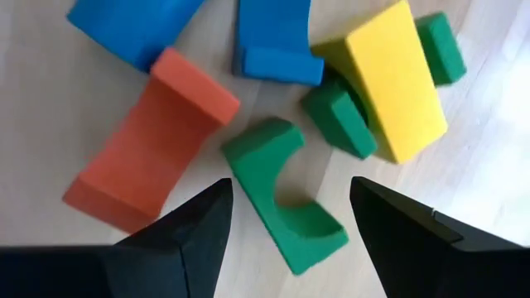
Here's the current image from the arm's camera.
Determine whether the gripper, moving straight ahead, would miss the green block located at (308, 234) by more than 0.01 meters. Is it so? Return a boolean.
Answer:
True
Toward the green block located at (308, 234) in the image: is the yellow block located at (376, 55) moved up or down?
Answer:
Down.
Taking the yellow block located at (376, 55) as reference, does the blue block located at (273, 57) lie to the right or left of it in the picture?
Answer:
Left.
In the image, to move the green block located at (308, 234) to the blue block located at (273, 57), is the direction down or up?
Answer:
Up.
